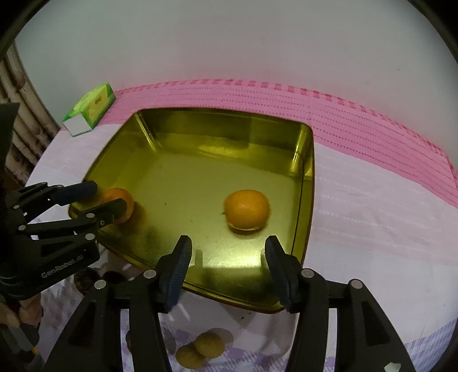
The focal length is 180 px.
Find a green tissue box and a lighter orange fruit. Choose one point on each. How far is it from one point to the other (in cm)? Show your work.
Green tissue box: pixel (90, 113), depth ≈ 28.0 cm
Lighter orange fruit: pixel (247, 209), depth ≈ 14.2 cm
Gap in the image plane ≈ 38.4 cm
Depth gap = 28.0 − 14.2 = 13.8 cm
Total distance = √(gap in the image plane² + depth gap²) = √(38.4² + 13.8²) = 40.8 cm
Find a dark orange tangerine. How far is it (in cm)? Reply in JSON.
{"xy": [130, 203], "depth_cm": 16.8}
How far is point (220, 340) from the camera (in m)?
0.103
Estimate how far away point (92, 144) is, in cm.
27.0
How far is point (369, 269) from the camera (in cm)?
12.4
